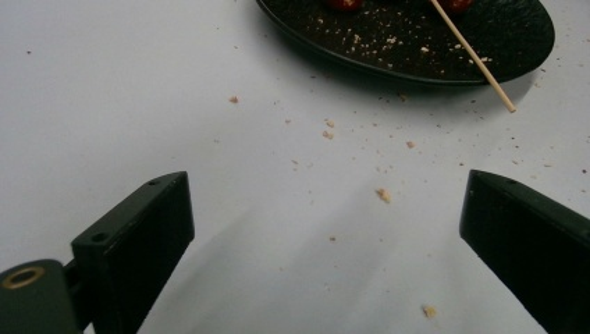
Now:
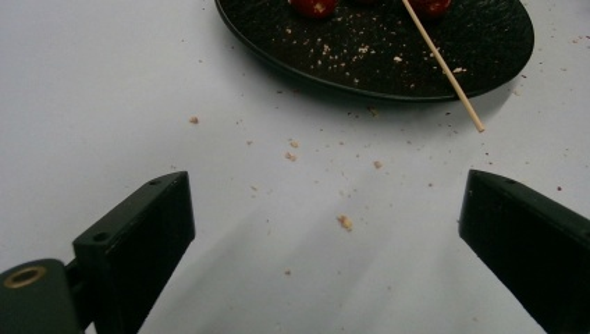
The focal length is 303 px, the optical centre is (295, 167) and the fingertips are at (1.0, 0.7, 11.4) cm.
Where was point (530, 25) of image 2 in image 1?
[550, 21]
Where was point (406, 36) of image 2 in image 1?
[431, 29]
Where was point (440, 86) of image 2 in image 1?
[468, 73]
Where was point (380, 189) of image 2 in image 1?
[412, 166]
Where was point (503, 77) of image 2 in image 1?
[528, 66]
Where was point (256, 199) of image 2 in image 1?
[295, 173]
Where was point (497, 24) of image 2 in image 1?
[517, 20]
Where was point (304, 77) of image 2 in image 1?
[339, 58]
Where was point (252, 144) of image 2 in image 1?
[290, 122]
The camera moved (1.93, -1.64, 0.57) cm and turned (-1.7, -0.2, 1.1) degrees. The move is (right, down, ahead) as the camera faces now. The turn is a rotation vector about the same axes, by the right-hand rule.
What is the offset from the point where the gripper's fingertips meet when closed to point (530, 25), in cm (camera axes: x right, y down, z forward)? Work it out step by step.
Same point in image 1: (550, 21)
Lens distortion: small
Corrected for the turn = (550, 21) rotated by (1.7, 0.2, -1.1) degrees = (553, 4)
Disparity in x = 553 - 530 = 23 px
Pixels from centre = 553 - 295 = 258 px
Depth = (focal length × move right - pixels from centre × move ahead) / disparity = (303 × 1.93 - 258 × 0.57) / 23 = (584.79 - 147.06) / 23 = 437.73 / 23 = 19.0 cm
Right of the camera ≈ 14.9 cm
Down from the camera ≈ -9.0 cm
From the fingertips = (right, down, depth) - fingertips = (14.9, -9.0, 19.0) - (1.0, 0.7, 11.4) = (13.9, -9.7, 7.6) cm
Would closing now pinch that exact spot? no
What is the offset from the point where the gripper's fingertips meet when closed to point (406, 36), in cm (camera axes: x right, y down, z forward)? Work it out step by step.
Same point in image 1: (431, 29)
Lens distortion: small
Corrected for the turn = (431, 29) rotated by (1.7, 0.2, -1.1) degrees = (431, 15)
Disparity in x = 431 - 406 = 25 px
Pixels from centre = 431 - 295 = 136 px
Depth = (focal length × move right - pixels from centre × move ahead) / disparity = (303 × 1.93 - 136 × 0.57) / 25 = (584.79 - 77.52) / 25 = 507.27 / 25 = 20.3 cm
Right of the camera = (x - centre x) × depth / focal length = (406 - 295) × 20.3 / 303 = 7.4 cm
Down from the camera = (y - centre y) × depth / focal length = (36 - 167) × 20.3 / 303 = -8.8 cm
From the fingertips = (right, down, depth) - fingertips = (7.4, -8.8, 20.3) - (1.0, 0.7, 11.4) = (6.4, -9.5, 8.9) cm
Would closing now pinch that exact spot? no
